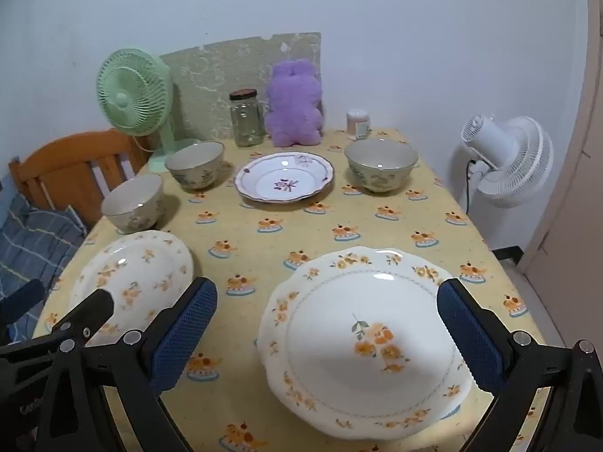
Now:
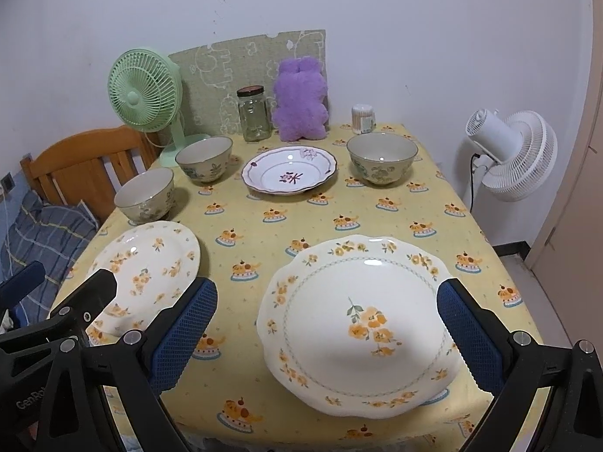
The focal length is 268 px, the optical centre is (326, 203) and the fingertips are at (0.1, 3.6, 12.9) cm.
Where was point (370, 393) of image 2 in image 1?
[381, 414]
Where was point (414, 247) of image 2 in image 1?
[419, 259]
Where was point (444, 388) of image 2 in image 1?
[456, 404]
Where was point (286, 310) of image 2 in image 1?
[287, 328]
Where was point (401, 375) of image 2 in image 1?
[411, 393]
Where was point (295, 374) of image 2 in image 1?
[302, 397]
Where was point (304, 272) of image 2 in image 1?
[305, 287]
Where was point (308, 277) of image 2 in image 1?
[310, 293]
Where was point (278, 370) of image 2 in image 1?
[284, 394]
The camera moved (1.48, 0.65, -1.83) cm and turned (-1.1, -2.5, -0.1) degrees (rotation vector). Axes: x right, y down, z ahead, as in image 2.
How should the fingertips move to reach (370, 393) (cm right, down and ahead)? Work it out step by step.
In image 1: (381, 414)
Lens distortion: too large to triangulate
Estimated depth ≈ 18.9 cm
Right of the camera ≈ 3.9 cm
Down from the camera ≈ 16.6 cm
Offset = (right, down, depth) - fingertips = (3.9, 16.6, 18.9) - (0.1, 3.6, 12.9) = (3.8, 13.0, 6.0) cm
Would the fingertips close on that exact spot? no
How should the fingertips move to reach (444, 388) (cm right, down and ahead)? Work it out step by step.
In image 1: (456, 404)
Lens distortion: too large to triangulate
Estimated depth ≈ 17.1 cm
Right of the camera ≈ 10.0 cm
Down from the camera ≈ 15.6 cm
Offset = (right, down, depth) - fingertips = (10.0, 15.6, 17.1) - (0.1, 3.6, 12.9) = (9.9, 12.0, 4.2) cm
Would the fingertips close on that exact spot? no
